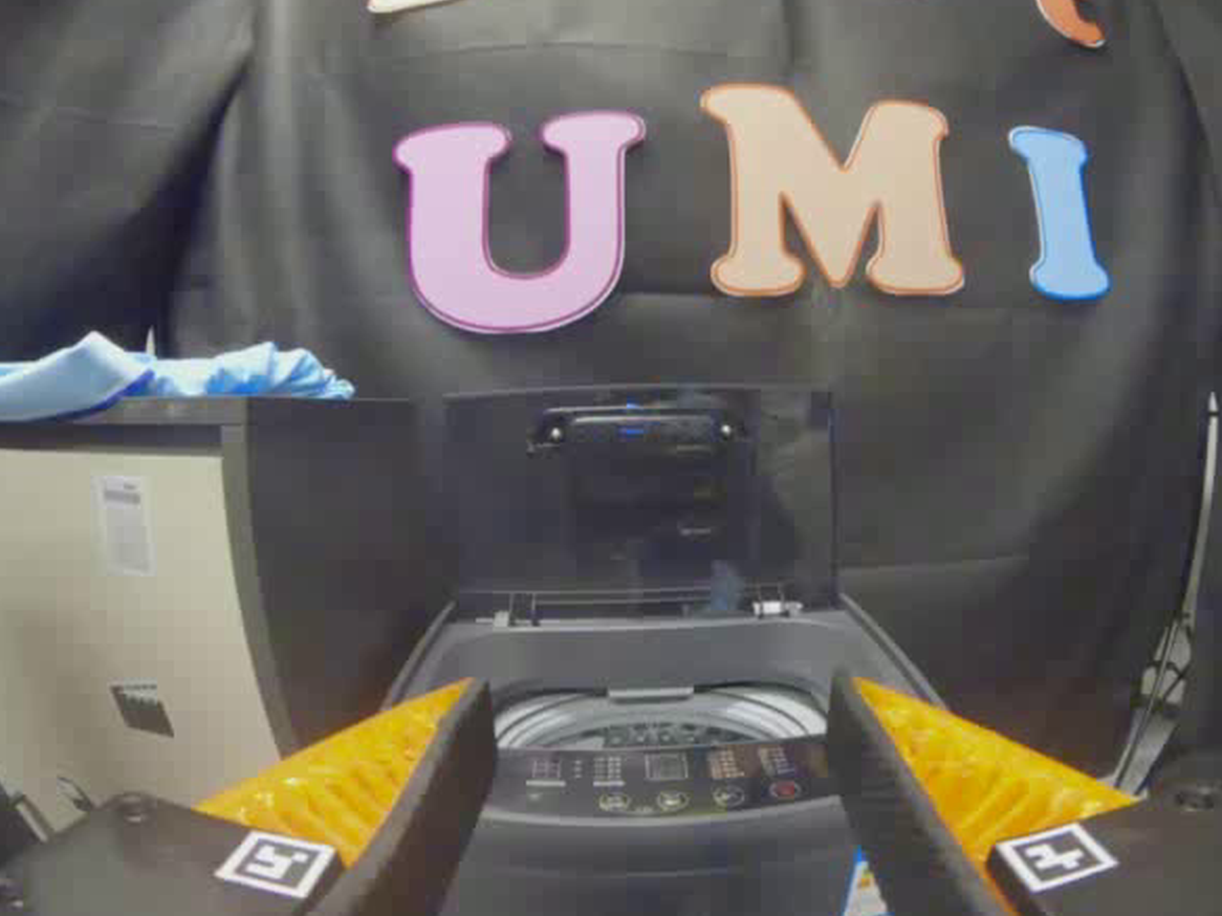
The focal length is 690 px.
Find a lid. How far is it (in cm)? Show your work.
Position in the image: (636, 493)
Edge pixels: (447, 500), (833, 500)
Apparent span = 833 - 447 = 386 px
Actual span ≈ 34.1 cm
Depth = focal length × actual span / apparent span = 690 × 34.1 / 386 = 61.0 cm
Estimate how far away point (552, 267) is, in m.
0.766
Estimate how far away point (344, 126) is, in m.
0.730
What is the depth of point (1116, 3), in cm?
84.6
